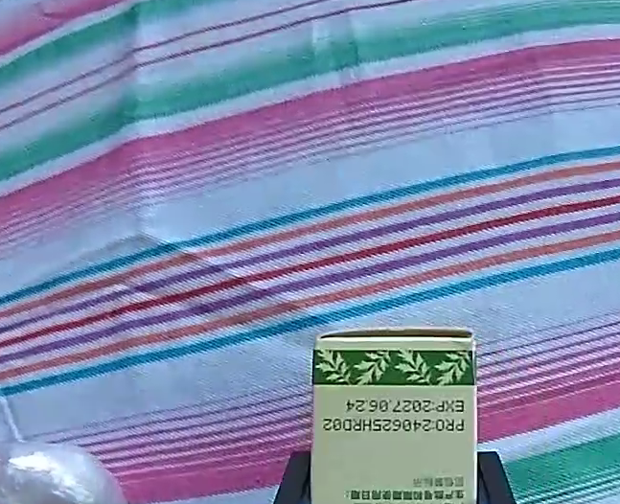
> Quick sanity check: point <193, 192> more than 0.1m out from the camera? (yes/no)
Yes.
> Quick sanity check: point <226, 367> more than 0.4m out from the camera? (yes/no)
No.
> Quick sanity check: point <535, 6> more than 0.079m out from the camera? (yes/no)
Yes.
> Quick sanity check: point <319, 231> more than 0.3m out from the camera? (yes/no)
No.
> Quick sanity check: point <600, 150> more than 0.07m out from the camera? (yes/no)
Yes.
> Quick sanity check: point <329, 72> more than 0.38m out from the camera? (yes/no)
No.
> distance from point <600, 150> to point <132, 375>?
Around 0.145m.
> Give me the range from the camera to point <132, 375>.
Around 0.157m.
